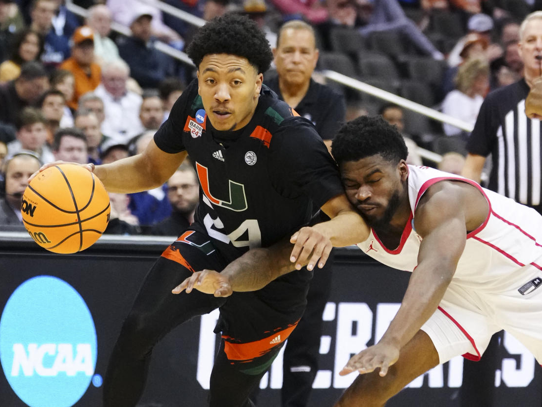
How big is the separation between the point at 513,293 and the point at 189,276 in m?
1.50

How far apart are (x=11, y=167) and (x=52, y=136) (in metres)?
3.70

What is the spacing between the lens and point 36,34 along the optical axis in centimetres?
1638

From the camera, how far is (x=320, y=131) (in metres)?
10.4

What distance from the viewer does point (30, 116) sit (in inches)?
548

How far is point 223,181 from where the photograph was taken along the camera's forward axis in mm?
7624

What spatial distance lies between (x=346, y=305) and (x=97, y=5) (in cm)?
893

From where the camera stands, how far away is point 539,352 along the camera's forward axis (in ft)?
25.9

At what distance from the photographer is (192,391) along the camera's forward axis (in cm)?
1007

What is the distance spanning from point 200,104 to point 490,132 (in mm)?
3245

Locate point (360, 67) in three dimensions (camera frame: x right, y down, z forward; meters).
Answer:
(1.11, -1.69, 20.85)

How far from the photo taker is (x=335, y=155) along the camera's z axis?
24.1 feet

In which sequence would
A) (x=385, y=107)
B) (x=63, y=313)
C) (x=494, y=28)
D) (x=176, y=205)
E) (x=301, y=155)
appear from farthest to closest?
(x=494, y=28)
(x=385, y=107)
(x=176, y=205)
(x=63, y=313)
(x=301, y=155)

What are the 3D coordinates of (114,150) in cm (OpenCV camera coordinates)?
(-130, -44, 1386)

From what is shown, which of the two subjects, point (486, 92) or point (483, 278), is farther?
point (486, 92)

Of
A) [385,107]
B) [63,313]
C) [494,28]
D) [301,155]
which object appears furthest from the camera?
[494,28]

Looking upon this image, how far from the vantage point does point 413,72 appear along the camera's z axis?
70.8ft

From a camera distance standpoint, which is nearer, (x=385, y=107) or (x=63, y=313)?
(x=63, y=313)

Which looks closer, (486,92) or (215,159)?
(215,159)

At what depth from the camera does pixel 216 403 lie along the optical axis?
8.32 metres

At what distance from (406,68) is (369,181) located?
14762 mm

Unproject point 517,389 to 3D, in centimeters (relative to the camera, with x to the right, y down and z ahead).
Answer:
(160, 121, 1091)

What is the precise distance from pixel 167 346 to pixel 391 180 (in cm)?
319
